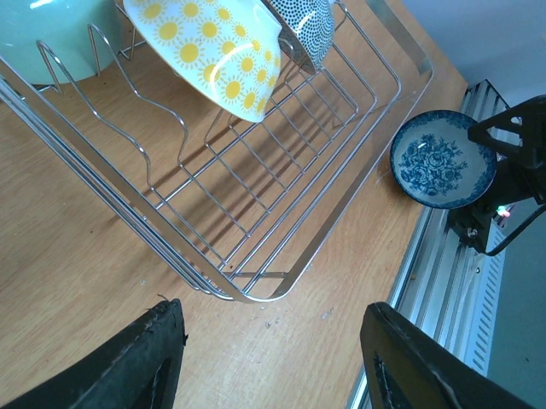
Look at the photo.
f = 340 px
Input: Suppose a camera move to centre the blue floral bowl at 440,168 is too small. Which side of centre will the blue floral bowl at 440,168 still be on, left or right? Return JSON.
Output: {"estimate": "right"}
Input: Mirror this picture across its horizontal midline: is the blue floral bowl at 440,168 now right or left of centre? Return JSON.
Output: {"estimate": "right"}
